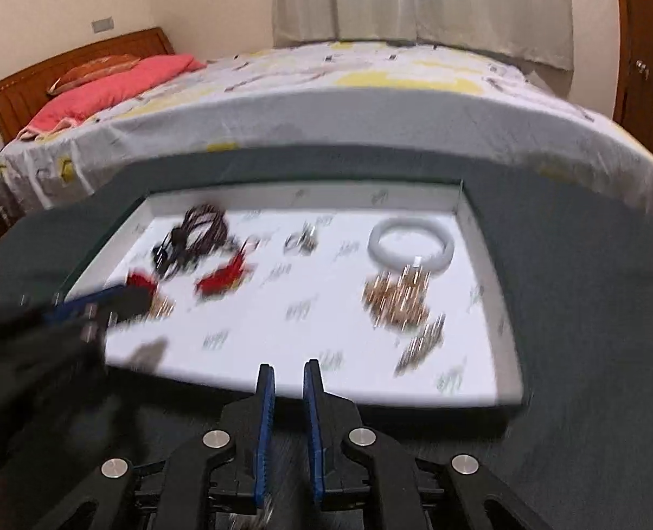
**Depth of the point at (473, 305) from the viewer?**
214mm

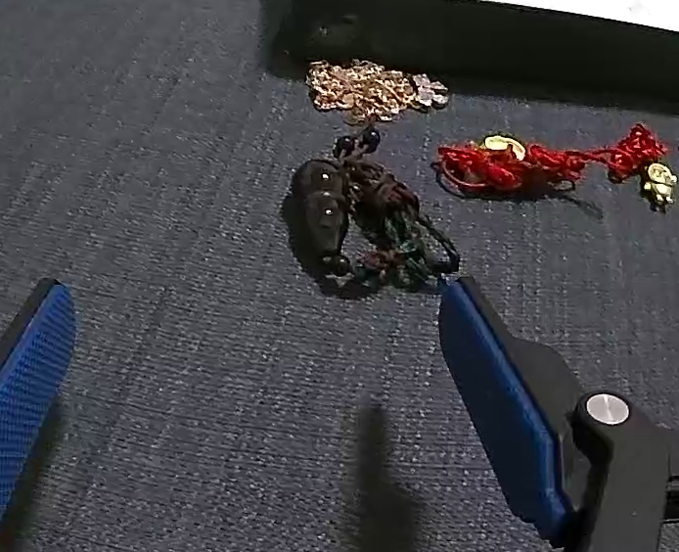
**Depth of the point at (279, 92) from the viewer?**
208mm

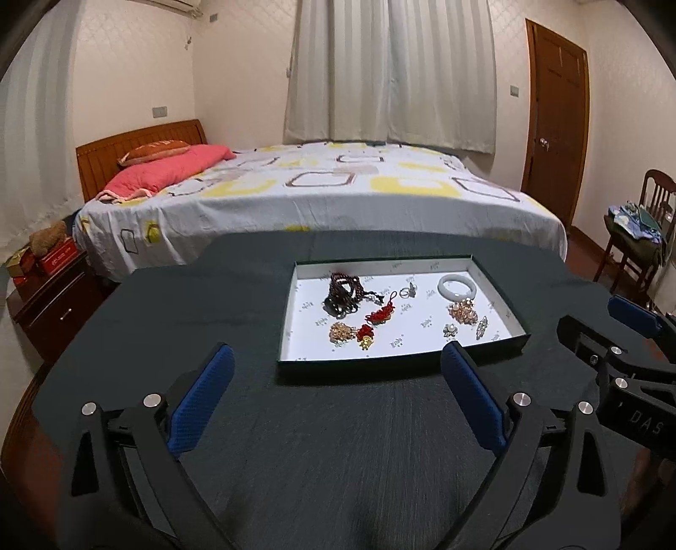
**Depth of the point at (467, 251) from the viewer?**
553mm

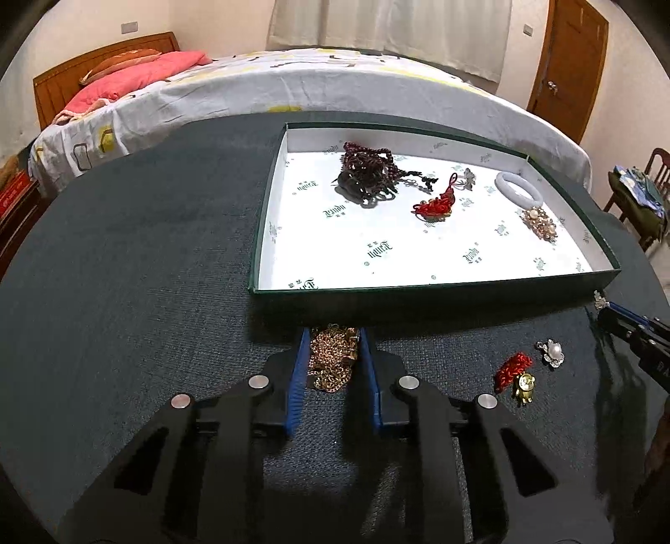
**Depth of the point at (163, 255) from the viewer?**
157mm

